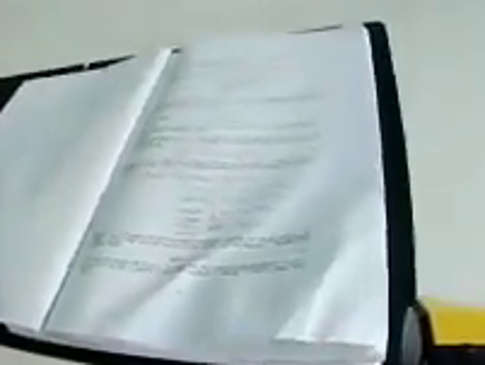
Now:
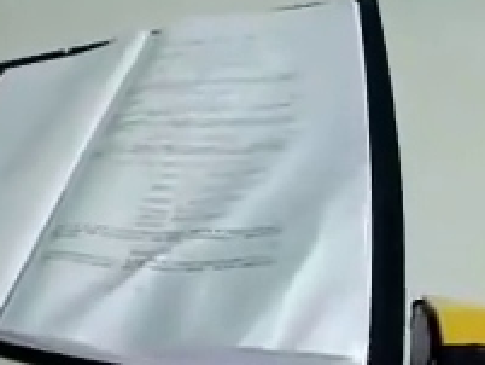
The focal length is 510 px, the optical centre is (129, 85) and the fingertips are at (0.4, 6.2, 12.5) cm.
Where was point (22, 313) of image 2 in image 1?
[69, 315]
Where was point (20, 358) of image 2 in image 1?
[67, 357]
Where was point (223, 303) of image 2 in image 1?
[259, 302]
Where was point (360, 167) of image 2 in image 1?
[376, 181]
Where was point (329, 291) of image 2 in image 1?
[354, 290]
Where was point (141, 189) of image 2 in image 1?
[175, 200]
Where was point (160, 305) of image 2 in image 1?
[201, 306]
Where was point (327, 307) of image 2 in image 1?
[353, 303]
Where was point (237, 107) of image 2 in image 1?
[262, 125]
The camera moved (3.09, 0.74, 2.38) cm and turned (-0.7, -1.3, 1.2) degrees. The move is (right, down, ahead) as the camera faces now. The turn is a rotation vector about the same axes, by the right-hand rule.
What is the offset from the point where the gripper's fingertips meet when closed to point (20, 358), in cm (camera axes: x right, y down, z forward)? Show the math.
Match in image 1: (67, 357)
Lens distortion: too large to triangulate
Depth ≈ 23.2 cm
Right of the camera ≈ -5.6 cm
Down from the camera ≈ 14.1 cm
From the fingertips = (right, down, depth) - fingertips = (-5.6, 14.1, 23.2) - (0.4, 6.2, 12.5) = (-6.0, 7.9, 10.7) cm
Between the fingers? no
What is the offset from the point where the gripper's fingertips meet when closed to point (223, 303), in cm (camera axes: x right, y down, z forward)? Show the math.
Match in image 1: (259, 302)
Lens distortion: too large to triangulate
Depth ≈ 20.3 cm
Right of the camera ≈ 4.0 cm
Down from the camera ≈ 9.3 cm
From the fingertips = (right, down, depth) - fingertips = (4.0, 9.3, 20.3) - (0.4, 6.2, 12.5) = (3.6, 3.1, 7.8) cm
Between the fingers? no
